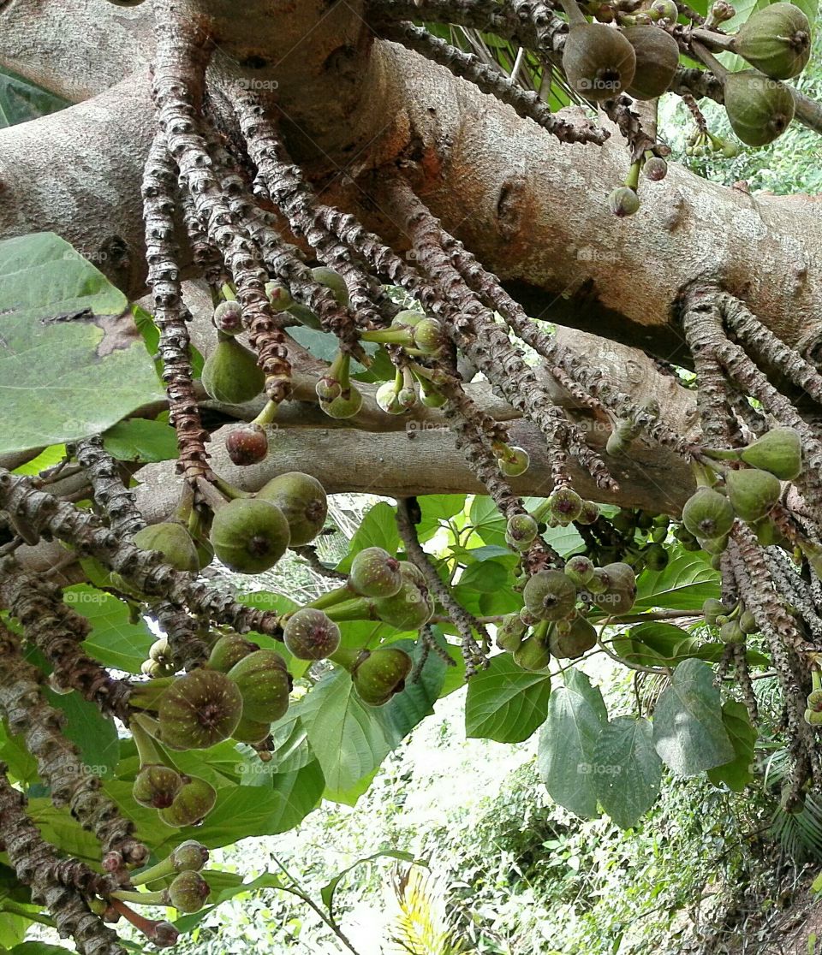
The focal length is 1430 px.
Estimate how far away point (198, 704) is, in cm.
59.2
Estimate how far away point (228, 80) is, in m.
0.892
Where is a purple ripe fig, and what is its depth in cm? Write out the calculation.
Position in the image: (199, 710)
Edge pixels: (159, 738), (235, 684)
Apparent size = √((235 − 159)² + (738 − 684)²) = 93 px
True size ≈ 3.8 cm
Depth = focal length × true size / apparent size = 1430 × 3.8 / 93 = 58.4 cm
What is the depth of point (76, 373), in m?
0.564
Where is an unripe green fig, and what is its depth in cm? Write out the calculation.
Position in the image: (249, 535)
Edge pixels: (210, 536), (289, 534)
Apparent size = √((289 − 210)² + (536 − 534)²) = 79 px
True size ≈ 3.5 cm
Depth = focal length × true size / apparent size = 1430 × 3.5 / 79 = 63.4 cm
